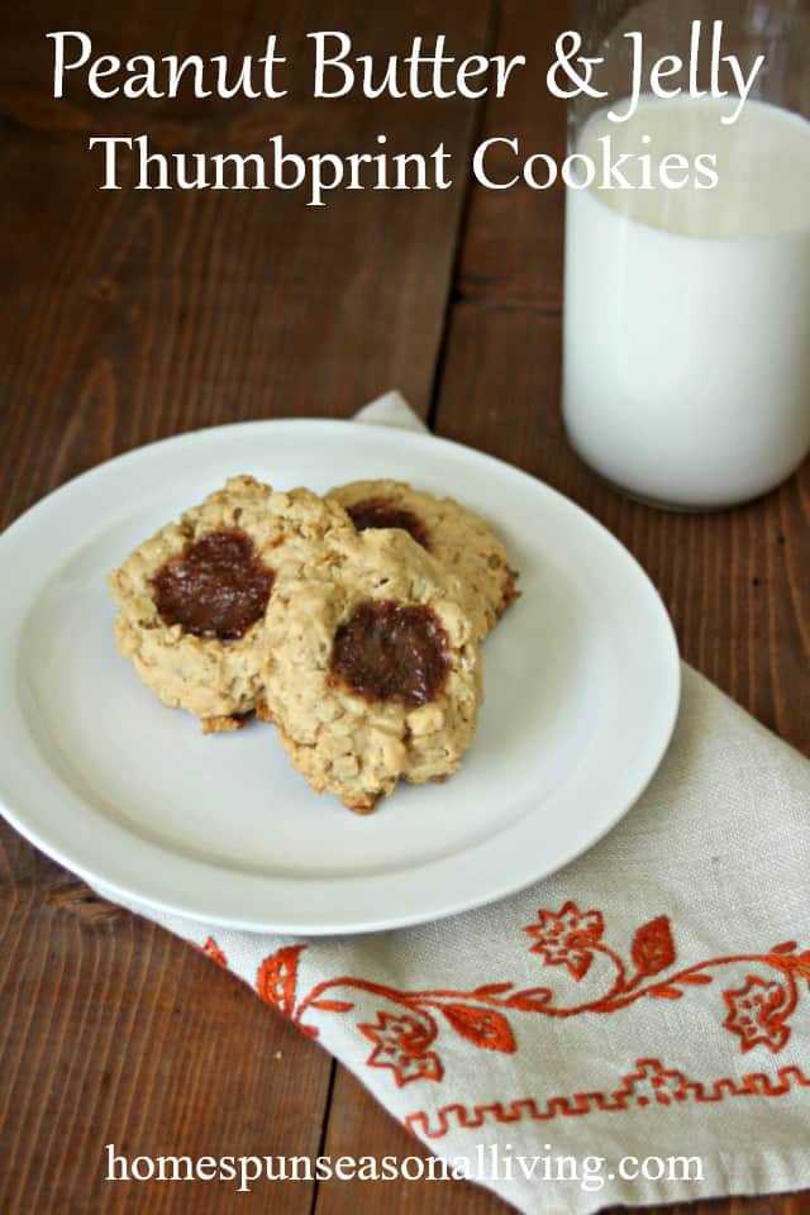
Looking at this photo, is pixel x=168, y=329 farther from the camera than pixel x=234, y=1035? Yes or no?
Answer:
yes
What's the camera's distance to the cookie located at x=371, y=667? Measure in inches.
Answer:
21.7
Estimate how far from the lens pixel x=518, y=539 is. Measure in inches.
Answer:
24.6
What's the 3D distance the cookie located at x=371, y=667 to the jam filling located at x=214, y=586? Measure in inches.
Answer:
2.0
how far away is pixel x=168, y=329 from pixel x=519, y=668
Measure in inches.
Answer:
7.7
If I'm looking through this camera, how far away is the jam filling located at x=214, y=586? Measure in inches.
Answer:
22.8
